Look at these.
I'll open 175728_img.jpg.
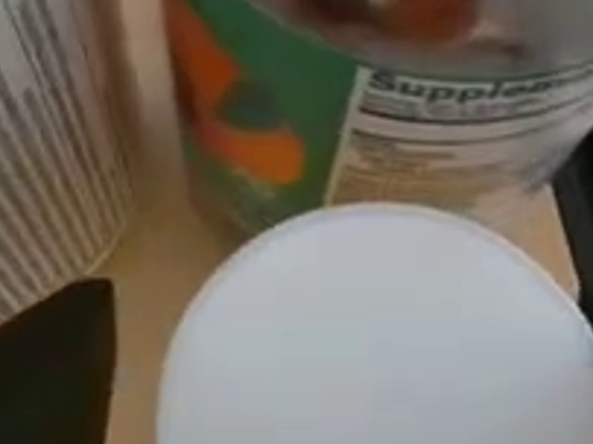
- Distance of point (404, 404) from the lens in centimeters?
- 9.1 cm
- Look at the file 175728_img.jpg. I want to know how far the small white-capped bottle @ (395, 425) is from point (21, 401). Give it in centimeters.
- 3.4 cm
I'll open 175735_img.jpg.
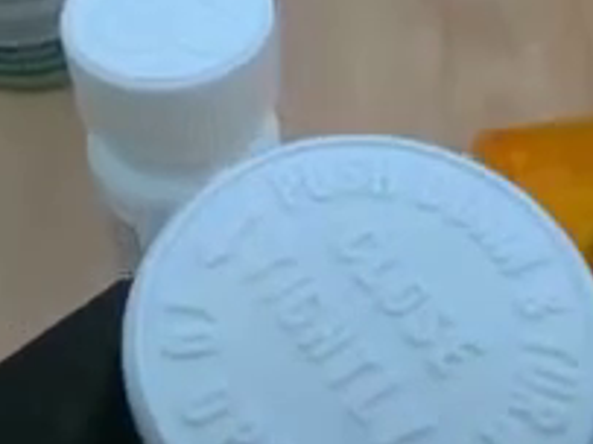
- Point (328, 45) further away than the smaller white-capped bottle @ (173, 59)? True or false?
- True
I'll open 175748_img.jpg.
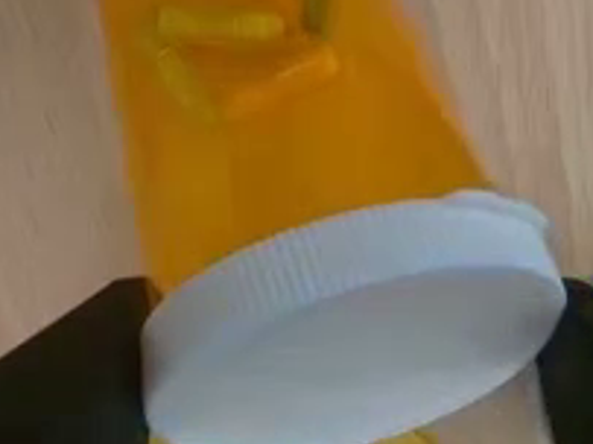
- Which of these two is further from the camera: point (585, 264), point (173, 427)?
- Point (585, 264)
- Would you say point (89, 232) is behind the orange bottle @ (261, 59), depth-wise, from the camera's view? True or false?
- True
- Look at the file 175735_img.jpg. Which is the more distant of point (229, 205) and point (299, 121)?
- Point (299, 121)
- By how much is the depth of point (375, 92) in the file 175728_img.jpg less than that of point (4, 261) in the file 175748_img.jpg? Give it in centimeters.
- 8.9 cm
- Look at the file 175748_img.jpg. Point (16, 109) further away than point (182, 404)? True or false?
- True
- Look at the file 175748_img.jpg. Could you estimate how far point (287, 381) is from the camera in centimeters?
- 9.3 cm
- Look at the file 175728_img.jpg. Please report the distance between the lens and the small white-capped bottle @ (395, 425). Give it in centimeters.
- 9.0 cm
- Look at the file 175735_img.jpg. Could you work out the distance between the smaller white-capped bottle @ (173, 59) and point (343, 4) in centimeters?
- 11.0 cm
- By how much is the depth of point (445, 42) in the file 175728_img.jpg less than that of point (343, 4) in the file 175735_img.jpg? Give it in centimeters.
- 15.6 cm
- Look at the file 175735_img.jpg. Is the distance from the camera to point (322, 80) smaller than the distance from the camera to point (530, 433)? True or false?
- False
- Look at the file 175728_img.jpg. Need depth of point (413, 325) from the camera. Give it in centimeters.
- 9.3 cm
